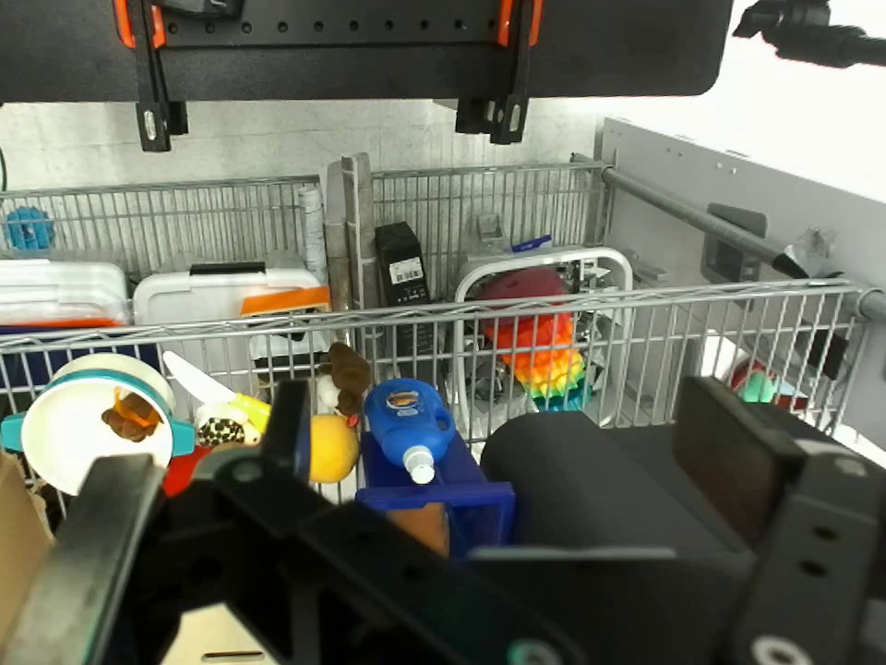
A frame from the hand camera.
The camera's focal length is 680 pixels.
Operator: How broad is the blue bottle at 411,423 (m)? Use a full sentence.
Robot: The true width of the blue bottle at 411,423 is 0.069 metres.
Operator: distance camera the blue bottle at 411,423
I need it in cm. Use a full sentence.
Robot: The distance from the camera to the blue bottle at 411,423 is 59.6 centimetres.
